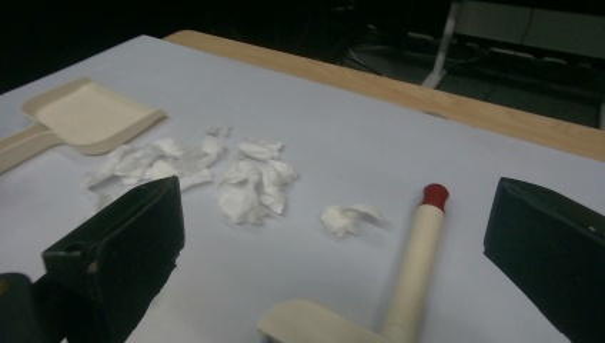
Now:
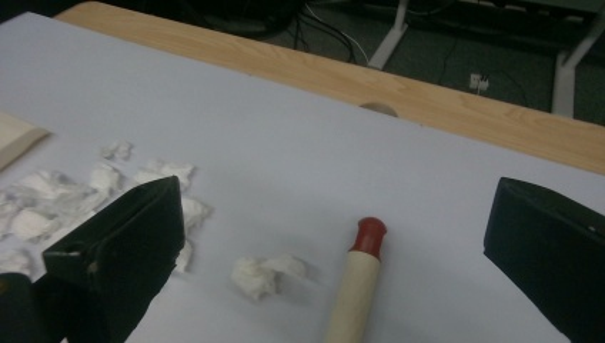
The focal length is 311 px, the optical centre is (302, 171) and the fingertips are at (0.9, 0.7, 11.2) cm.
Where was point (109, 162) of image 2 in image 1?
[214, 137]
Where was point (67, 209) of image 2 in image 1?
[188, 164]
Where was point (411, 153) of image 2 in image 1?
[466, 145]
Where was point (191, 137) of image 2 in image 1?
[279, 124]
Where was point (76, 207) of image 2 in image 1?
[193, 164]
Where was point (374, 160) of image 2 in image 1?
[434, 148]
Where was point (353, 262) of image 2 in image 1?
[423, 212]
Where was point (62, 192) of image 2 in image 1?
[183, 152]
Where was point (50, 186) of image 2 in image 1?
[174, 148]
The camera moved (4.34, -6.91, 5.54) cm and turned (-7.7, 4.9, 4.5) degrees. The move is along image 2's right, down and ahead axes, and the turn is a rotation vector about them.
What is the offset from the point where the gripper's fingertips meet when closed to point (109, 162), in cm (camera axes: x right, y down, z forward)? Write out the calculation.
In image 1: (214, 137)
Lens distortion: small
Corrected for the turn = (214, 137) rotated by (7.7, -4.9, -4.5) degrees = (178, 101)
Parallax in x = 178 − 109 = 69 px
Pixels from centre = 178 − 302 = -124 px
Depth = (focal length × move right − pixels from centre × move ahead) ÷ parallax = (311 × 4.34 − (-124) × 5.54) ÷ 69 = (1349.74 − (-686.96)) ÷ 69 = 2036.7 ÷ 69 = 29.5 cm
Right of the camera = (x − centre x) × depth ÷ focal length = (109 − 302) × 29.5 ÷ 311 = -18.3 cm
Down from the camera = (y − centre y) × depth ÷ focal length = (162 − 171) × 29.5 ÷ 311 = -0.9 cm
From the fingertips = (right, down, depth) − fingertips = (-18.3, -0.9, 29.5) − (0.9, 0.7, 11.2) = (-19.2, -1.6, 18.3) cm
If I closed now, would that point be between the fingertips? no
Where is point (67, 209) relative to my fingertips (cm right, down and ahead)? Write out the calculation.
In image 1: (188, 164)
Lens distortion: small
Corrected for the turn = (188, 164) rotated by (7.7, -4.9, -4.5) degrees = (153, 131)
Parallax in x = 153 − 67 = 86 px
Pixels from centre = 153 − 302 = -149 px
Depth = (focal length × move right − pixels from centre × move ahead) ÷ parallax = (311 × 4.34 − (-149) × 5.54) ÷ 86 = (1349.74 − (-825.46)) ÷ 86 = 2175.2 ÷ 86 = 25.3 cm
Right of the camera ≈ -19.3 cm
Down from the camera ≈ 3.1 cm
From the fingertips = (right, down, depth) − fingertips = (-19.3, 3.1, 25.3) − (0.9, 0.7, 11.2) = (-20.2, 2.4, 14.1) cm
If I closed now, would that point be between the fingertips? no
